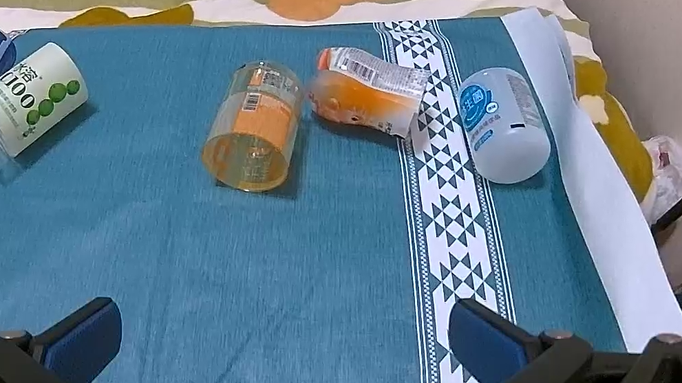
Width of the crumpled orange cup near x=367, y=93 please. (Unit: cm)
5.4cm
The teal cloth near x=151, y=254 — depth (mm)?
345mm
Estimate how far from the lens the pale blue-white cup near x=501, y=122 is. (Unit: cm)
34.2cm
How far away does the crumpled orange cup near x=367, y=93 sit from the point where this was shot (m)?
0.368m
